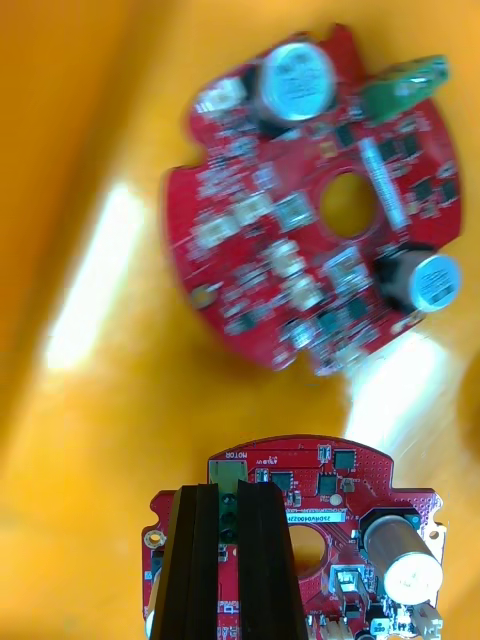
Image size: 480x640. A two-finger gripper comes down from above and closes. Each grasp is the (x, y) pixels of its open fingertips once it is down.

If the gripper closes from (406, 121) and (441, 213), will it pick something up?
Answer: No

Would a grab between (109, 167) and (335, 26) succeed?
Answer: Yes

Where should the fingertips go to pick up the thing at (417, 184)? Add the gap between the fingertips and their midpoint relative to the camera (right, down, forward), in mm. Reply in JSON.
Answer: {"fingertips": [[136, 199], [448, 91]], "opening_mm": 90, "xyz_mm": [17, -45, 107]}

